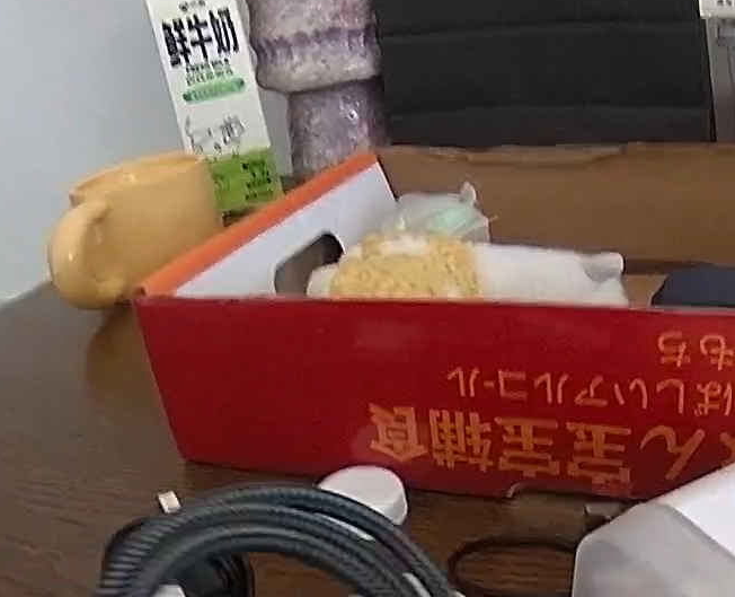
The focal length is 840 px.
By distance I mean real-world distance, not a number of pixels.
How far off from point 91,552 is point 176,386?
6.8cm

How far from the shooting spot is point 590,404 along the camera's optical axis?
238 millimetres

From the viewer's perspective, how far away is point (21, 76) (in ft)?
3.20

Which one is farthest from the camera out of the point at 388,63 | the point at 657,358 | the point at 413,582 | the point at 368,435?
the point at 388,63

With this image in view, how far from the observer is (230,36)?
66.6cm

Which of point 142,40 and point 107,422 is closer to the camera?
point 107,422

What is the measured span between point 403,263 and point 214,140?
0.41 meters

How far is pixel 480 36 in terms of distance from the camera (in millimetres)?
624

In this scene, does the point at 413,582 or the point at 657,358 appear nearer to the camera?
the point at 413,582

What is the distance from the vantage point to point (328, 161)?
0.72 metres

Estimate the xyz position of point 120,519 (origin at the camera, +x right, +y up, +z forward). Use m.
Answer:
(-0.090, -0.080, 0.290)

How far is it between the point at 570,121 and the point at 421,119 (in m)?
0.12

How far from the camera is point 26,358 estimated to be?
1.536 feet

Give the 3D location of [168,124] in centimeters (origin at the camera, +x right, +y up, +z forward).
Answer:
(-21.7, 19.8, 91.0)

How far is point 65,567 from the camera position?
26.6 centimetres

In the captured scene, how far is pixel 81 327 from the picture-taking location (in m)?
0.50

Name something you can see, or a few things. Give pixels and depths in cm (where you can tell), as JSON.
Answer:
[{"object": "red box", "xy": [604, 404], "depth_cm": 23.6}, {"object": "cable coil", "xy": [268, 538]}]
